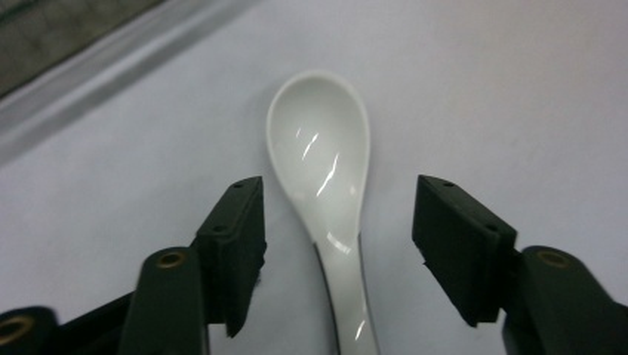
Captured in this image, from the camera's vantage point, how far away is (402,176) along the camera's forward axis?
14.7cm

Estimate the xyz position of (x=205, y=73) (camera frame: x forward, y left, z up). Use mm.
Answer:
(149, 51, 49)

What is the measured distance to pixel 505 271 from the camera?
0.07m

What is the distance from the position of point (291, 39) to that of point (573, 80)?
5.72 inches

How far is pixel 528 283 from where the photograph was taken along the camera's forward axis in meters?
0.06

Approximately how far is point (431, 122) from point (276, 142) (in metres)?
0.08

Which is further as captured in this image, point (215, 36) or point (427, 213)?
point (215, 36)

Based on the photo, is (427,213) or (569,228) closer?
(427,213)

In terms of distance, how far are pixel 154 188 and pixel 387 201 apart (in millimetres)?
101

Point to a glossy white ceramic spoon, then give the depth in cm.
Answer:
[319,156], 14.2 cm

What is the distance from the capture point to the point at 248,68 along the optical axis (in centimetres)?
15.1

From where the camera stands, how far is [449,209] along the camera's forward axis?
0.265 ft

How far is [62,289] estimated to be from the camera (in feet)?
0.42

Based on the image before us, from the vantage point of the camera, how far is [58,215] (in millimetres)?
132

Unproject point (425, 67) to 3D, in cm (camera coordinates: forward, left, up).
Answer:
(15.8, -5.5, 5.5)

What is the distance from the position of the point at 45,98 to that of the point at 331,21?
135 millimetres

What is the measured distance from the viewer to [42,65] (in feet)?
0.44
